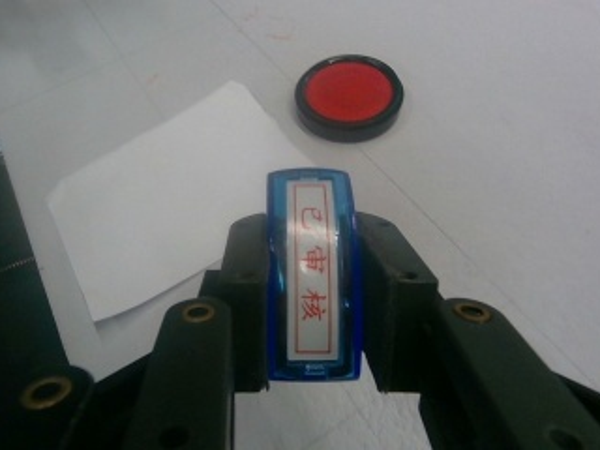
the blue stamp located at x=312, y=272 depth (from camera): 91 mm
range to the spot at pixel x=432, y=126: 263 mm
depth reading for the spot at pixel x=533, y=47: 296 mm
